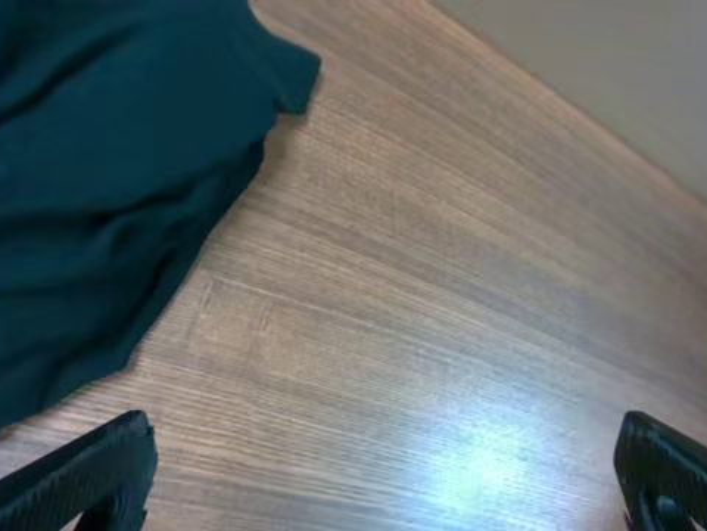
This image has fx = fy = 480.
the camera and pixel column 536, row 254 more than 300 mm apart? Yes or no? -> yes
What distance is there between pixel column 536, row 254 and pixel column 563, row 157 (mm)? Digits only. -> 107
Tell me which of pixel column 592, row 345 and pixel column 382, row 490 sits nearer to the lens. -> pixel column 382, row 490
I want to know how far pixel column 78, row 404 is from the camera. I need it in mm. Digits only. -> 245
